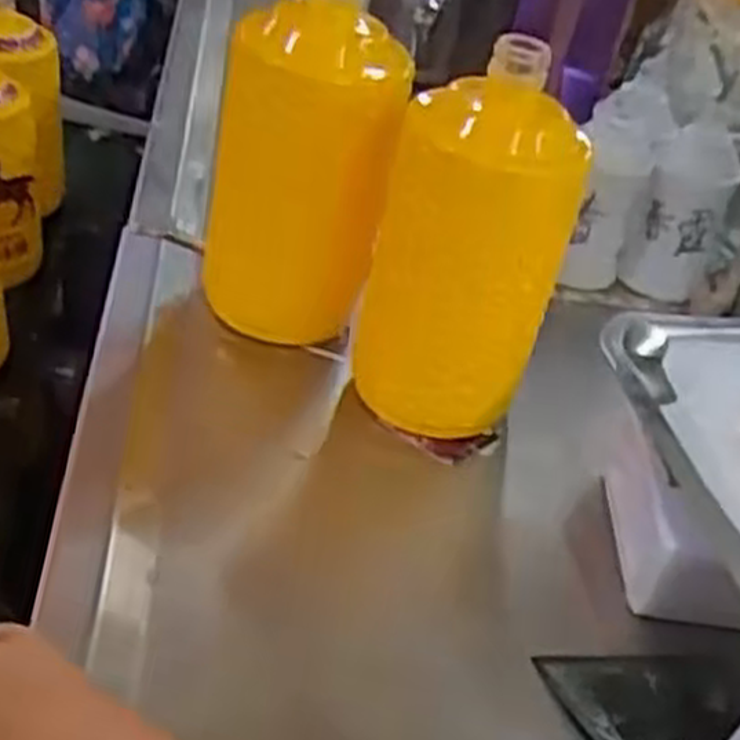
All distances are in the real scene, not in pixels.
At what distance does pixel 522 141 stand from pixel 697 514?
17.8cm

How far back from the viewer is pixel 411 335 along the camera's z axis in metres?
0.575

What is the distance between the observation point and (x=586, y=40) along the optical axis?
2.490 ft

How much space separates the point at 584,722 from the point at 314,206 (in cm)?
28.2

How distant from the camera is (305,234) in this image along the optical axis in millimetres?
580

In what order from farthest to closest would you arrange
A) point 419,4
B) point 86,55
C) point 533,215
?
point 86,55
point 419,4
point 533,215

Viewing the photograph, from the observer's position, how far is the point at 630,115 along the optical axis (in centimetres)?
69.1

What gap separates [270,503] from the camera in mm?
554

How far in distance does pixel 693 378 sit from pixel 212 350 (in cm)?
25.3

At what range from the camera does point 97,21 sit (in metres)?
1.189

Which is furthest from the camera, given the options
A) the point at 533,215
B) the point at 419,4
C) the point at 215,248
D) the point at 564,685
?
the point at 419,4

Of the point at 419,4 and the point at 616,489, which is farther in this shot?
the point at 419,4

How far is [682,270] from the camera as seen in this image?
713mm

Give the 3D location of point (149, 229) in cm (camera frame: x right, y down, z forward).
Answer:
(-13.0, -8.2, 66.2)

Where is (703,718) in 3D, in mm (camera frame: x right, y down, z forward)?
(133, 139, 430)

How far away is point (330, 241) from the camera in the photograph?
0.573m

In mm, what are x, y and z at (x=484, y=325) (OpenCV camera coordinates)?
(57, -21, 548)

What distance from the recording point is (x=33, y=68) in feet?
2.888

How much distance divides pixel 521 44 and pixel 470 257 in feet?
0.311

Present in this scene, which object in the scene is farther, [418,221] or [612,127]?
[612,127]

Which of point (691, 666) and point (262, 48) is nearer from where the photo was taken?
point (691, 666)

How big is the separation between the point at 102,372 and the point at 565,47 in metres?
0.411

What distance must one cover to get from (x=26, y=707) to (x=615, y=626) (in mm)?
281
